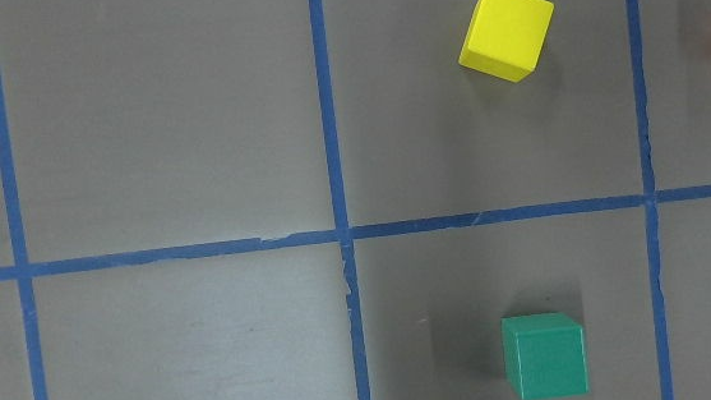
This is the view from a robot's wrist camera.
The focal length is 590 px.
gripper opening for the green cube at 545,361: 5.8 cm
